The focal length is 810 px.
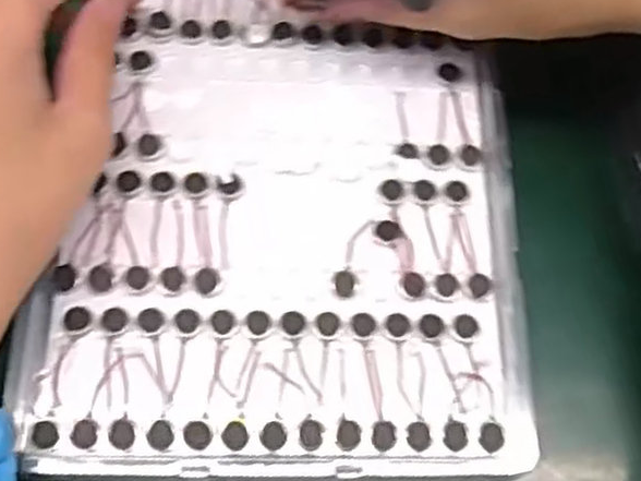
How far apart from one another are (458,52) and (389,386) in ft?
0.443

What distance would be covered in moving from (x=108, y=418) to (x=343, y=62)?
158 mm

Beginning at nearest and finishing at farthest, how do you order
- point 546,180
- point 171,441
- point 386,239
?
point 171,441
point 386,239
point 546,180

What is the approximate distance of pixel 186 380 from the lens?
27.3 centimetres

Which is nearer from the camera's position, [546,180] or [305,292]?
[305,292]

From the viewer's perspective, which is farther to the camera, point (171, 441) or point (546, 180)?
point (546, 180)

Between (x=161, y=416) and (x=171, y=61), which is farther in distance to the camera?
(x=171, y=61)

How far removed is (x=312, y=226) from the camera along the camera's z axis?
29.4cm

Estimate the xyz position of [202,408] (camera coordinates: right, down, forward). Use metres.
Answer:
(-0.039, 0.055, 0.270)

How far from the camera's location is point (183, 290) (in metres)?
0.282

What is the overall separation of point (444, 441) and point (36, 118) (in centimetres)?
16.6

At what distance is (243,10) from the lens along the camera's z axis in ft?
1.055

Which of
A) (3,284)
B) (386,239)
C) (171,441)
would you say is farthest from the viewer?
(386,239)

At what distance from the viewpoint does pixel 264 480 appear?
10.40 inches

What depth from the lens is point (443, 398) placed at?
27.8cm

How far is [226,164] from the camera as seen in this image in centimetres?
29.8

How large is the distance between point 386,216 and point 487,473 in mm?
94

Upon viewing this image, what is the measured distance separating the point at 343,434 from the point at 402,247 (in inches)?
2.72

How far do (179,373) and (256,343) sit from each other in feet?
0.090

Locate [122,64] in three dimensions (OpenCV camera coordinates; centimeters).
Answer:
(-7.6, -6.7, 30.9)

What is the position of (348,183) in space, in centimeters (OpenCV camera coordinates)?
(1.0, -2.1, 30.0)

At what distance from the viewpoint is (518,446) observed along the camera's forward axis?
10.62 inches

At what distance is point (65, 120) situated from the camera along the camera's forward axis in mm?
257
